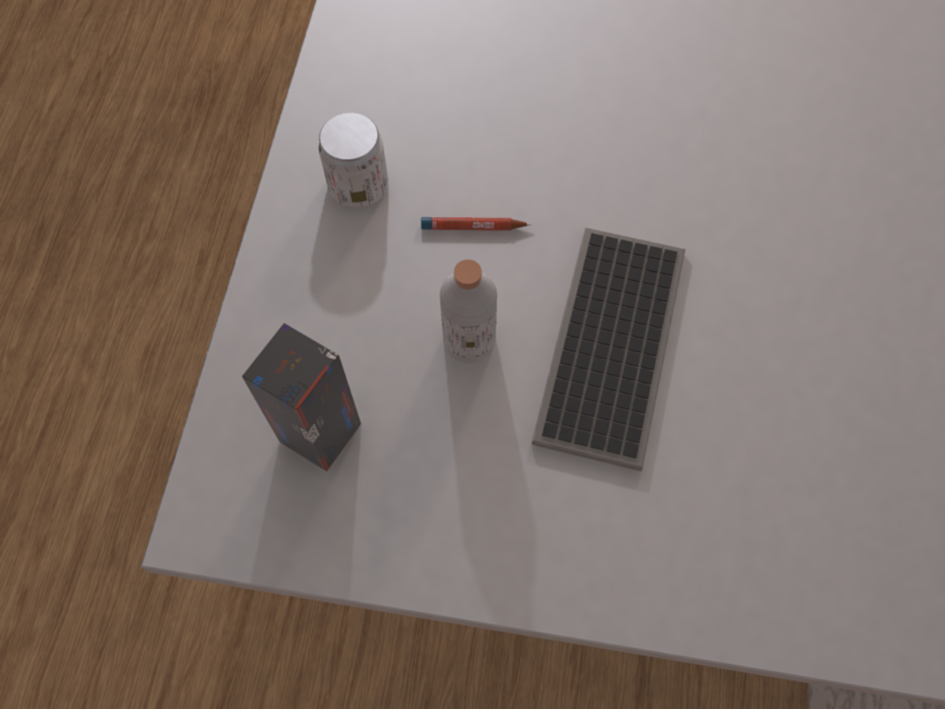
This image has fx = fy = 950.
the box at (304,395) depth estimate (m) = 0.925
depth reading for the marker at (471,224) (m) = 1.218
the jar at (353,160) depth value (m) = 1.155
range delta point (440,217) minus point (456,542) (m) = 0.162
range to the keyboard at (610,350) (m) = 1.143
